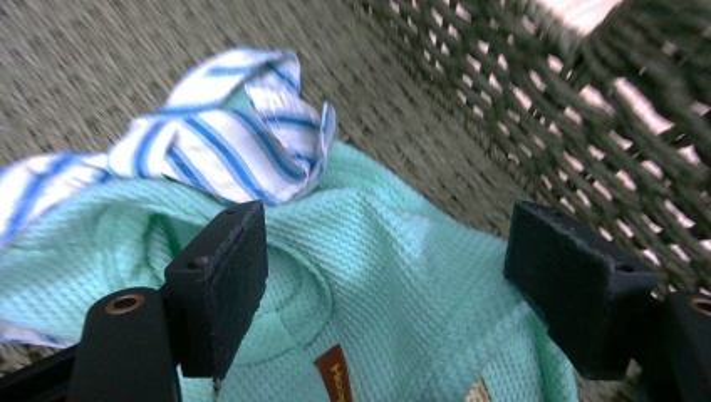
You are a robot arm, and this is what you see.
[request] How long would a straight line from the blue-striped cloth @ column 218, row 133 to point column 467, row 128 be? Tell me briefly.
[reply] Around 4.1 inches.
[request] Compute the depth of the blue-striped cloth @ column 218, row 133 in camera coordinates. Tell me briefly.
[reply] 5.1 inches from the camera.
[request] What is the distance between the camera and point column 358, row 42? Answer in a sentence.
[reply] It's 6.8 inches away.
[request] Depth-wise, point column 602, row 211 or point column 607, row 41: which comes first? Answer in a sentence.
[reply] Pretty sure it's point column 607, row 41.
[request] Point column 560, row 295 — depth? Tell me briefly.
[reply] About 3.2 inches from the camera.
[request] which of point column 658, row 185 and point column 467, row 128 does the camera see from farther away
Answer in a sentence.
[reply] Point column 467, row 128 sits farther back.
